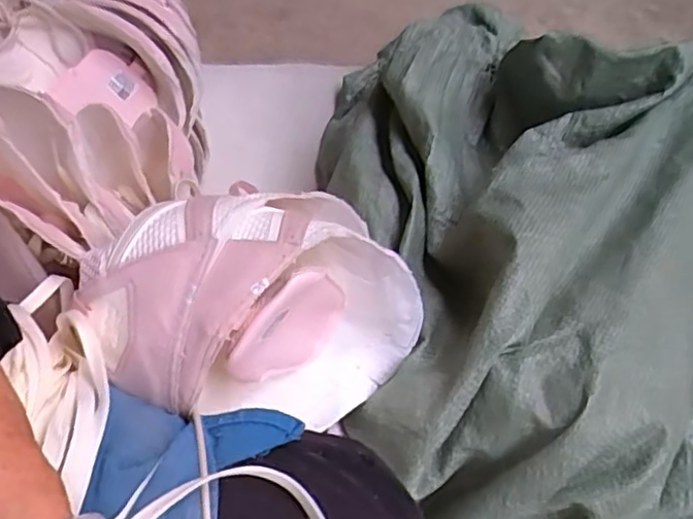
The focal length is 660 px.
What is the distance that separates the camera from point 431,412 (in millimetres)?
480

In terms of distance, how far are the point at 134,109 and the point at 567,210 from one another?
420 mm

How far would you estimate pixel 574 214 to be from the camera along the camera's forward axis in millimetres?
557

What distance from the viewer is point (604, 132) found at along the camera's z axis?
666 millimetres

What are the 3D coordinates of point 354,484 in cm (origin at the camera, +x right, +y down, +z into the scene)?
(0.4, 11.9, 34.6)

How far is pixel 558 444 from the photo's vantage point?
0.456 meters

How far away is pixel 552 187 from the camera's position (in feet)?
1.907

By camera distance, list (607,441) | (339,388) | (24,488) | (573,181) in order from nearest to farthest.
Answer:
(24,488)
(607,441)
(339,388)
(573,181)

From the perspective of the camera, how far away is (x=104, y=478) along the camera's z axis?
0.283 meters

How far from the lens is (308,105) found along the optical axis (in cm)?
102.5

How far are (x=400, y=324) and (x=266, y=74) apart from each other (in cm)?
61.7

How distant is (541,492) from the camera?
0.465m

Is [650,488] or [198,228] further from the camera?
[650,488]

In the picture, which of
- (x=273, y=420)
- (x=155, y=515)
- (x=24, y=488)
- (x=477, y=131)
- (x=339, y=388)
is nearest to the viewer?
(x=24, y=488)

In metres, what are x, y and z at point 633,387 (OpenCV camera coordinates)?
(0.204, 0.091, 0.473)

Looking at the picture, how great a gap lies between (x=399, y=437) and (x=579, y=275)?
7.87 inches

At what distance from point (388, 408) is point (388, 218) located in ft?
0.703

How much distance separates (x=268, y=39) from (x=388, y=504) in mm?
971

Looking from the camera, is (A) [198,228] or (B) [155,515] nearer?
(B) [155,515]

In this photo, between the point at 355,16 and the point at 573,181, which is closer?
the point at 573,181

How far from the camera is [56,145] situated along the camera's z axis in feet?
1.406

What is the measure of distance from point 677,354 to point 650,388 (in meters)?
0.042

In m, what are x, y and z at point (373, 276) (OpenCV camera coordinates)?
(0.019, 0.012, 0.457)
